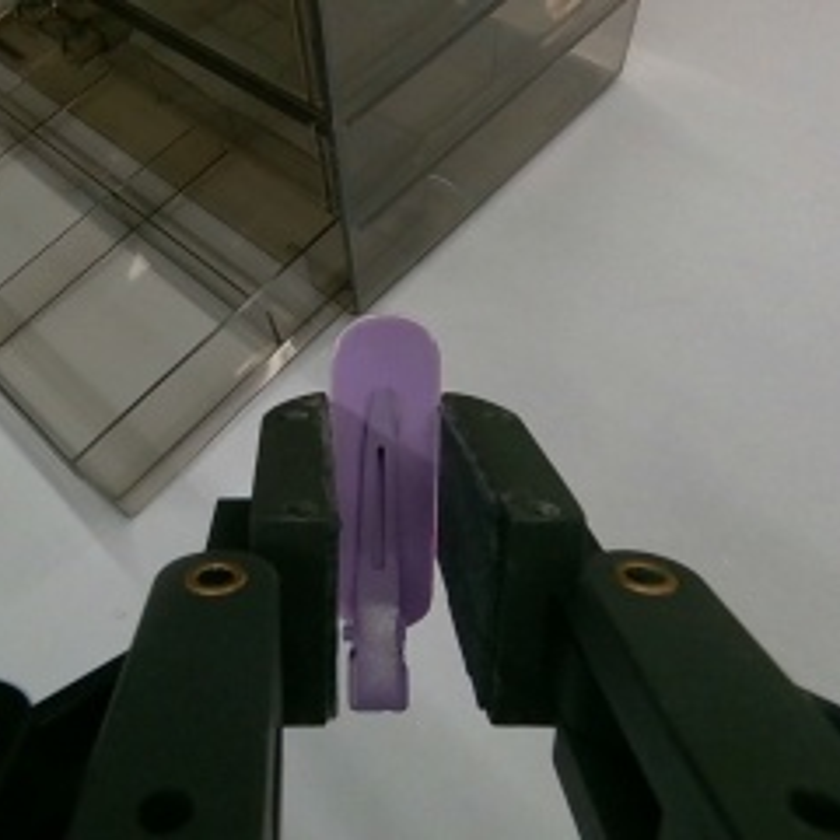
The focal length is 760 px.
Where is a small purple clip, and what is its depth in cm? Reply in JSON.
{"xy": [386, 474], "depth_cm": 9.4}
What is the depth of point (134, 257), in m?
0.248
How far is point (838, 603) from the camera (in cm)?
17.2
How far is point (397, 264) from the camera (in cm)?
22.0
